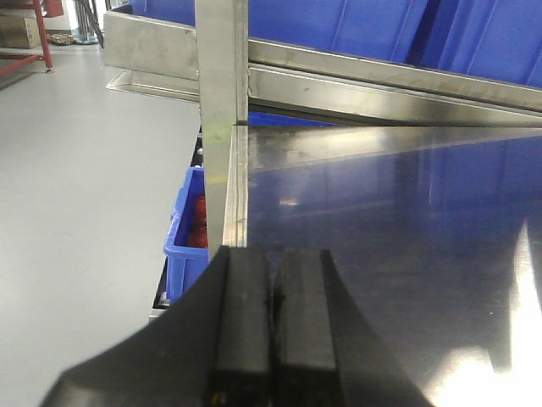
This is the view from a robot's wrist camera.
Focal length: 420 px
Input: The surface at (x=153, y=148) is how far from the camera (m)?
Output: 2.135
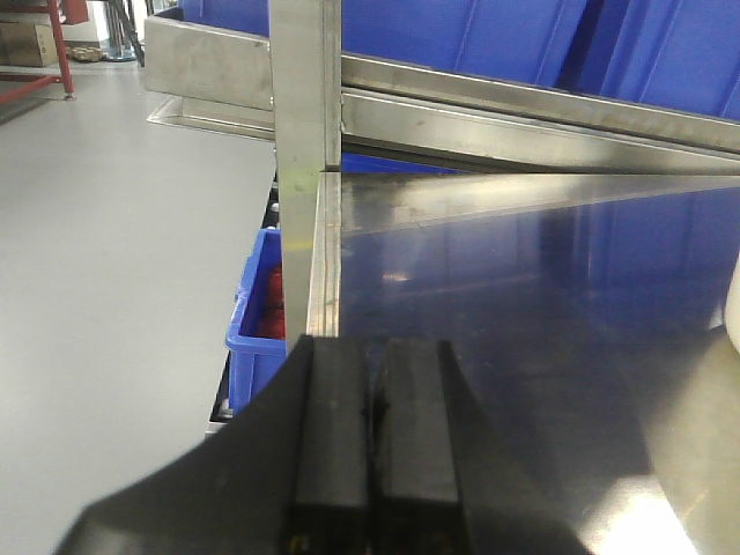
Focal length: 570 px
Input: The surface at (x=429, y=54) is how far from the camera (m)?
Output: 0.647
